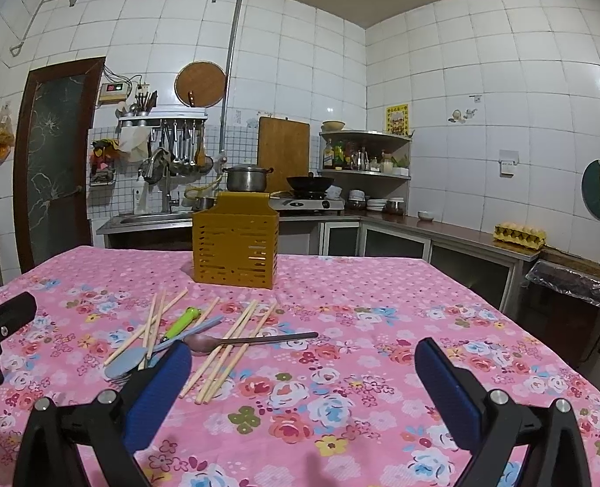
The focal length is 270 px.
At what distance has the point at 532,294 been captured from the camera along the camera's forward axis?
891mm

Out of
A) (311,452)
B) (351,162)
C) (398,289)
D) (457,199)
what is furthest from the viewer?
(351,162)

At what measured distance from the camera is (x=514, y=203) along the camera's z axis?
127.7 centimetres

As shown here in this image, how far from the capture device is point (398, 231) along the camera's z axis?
4.778 feet

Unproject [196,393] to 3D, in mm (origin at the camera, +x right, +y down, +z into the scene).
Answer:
(-96, 137, 207)

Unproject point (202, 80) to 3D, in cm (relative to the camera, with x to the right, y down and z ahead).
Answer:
(-65.8, -112.8, 151.7)

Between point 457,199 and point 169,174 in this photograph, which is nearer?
point 169,174

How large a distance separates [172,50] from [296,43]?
101.0 cm

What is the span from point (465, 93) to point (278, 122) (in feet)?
4.63

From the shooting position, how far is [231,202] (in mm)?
519

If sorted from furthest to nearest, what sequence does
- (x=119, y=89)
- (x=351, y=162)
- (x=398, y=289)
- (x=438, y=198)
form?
(x=351, y=162), (x=438, y=198), (x=119, y=89), (x=398, y=289)

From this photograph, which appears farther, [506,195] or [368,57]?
[368,57]

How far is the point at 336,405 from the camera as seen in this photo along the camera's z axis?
207mm

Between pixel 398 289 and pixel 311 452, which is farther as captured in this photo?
pixel 398 289

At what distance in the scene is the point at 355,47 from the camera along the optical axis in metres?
2.09

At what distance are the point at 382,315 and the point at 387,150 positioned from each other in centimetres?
198.5

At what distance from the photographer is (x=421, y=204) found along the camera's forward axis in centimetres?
191.5

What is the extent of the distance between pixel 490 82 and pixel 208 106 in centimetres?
193.9

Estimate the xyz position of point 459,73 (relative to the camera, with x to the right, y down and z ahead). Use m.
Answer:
(1.159, -1.275, 1.432)

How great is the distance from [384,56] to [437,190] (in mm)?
1396

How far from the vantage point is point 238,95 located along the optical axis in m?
1.69

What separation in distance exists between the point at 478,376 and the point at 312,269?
405 millimetres

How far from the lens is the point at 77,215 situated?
1300mm
